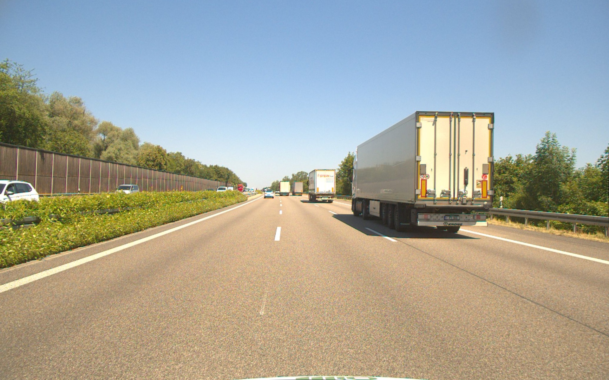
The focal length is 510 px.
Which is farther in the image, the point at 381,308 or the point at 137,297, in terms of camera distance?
the point at 137,297

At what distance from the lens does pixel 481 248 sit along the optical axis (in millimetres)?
14020

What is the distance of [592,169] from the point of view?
76.0ft

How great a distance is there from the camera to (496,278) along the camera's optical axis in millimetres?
9120

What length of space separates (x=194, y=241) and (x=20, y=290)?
8013 millimetres

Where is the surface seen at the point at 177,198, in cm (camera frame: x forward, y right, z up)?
(3032, -783, -64)

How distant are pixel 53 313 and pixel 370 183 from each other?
799 inches

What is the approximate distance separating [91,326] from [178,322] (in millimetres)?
956

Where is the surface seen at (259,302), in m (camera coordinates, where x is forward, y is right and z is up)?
(7.11, -0.69, -1.53)

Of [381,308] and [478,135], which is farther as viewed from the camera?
[478,135]

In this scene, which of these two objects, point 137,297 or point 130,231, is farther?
point 130,231

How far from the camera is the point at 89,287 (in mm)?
8029

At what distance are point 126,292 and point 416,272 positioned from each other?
519cm

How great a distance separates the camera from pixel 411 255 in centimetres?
1254

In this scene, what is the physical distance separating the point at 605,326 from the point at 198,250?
959 centimetres

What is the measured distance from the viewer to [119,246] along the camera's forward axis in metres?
14.0

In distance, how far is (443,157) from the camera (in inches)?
620

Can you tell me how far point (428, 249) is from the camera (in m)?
13.8

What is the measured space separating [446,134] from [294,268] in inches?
310

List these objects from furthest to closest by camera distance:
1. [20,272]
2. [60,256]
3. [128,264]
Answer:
1. [60,256]
2. [128,264]
3. [20,272]

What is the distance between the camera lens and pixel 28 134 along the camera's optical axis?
56.3 meters

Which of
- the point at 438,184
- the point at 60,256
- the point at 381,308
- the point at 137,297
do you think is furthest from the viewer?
the point at 438,184

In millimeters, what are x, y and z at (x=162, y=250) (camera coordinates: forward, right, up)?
(13252, -3801, -1558)
